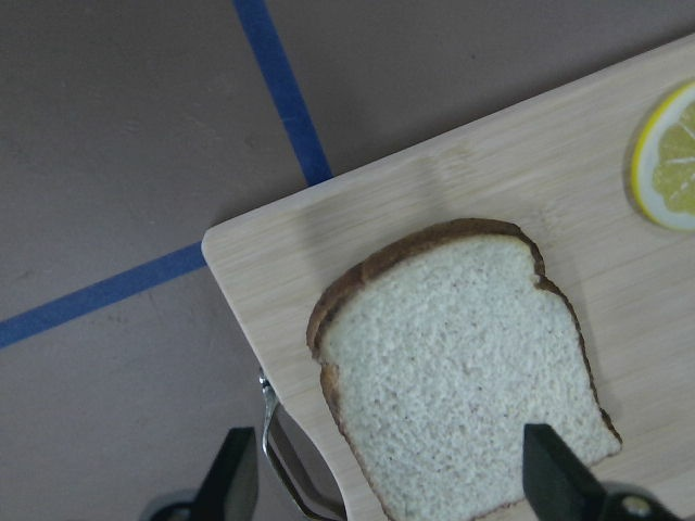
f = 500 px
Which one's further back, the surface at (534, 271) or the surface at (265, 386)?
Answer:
The surface at (265, 386)
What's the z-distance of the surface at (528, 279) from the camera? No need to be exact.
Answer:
0.19 metres
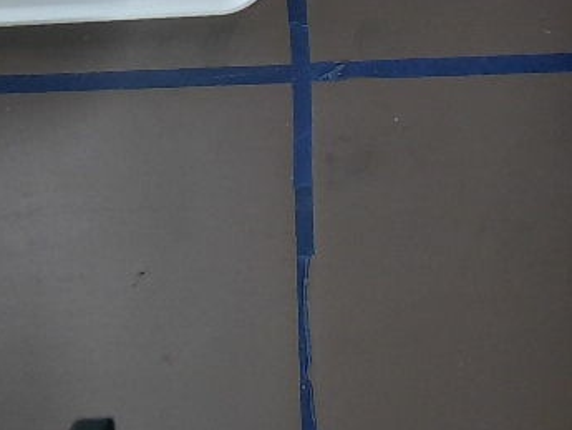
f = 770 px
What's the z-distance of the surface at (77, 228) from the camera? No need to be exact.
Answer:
0.43 metres
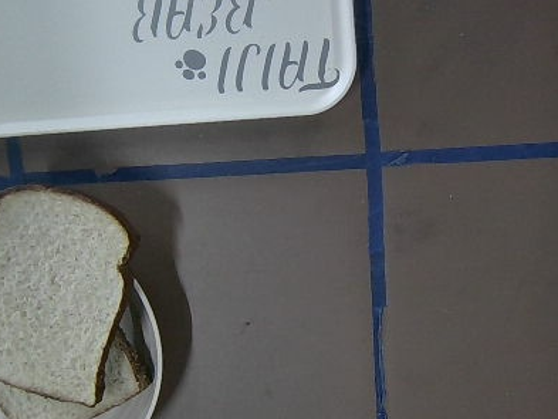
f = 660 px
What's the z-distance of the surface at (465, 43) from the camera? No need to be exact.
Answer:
0.42 metres
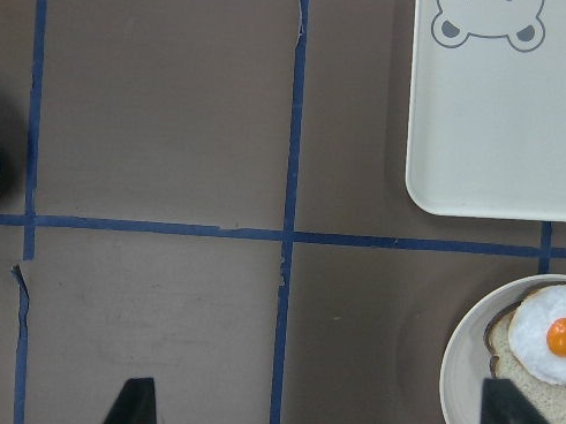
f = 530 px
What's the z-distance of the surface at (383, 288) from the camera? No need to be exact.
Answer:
0.50 metres
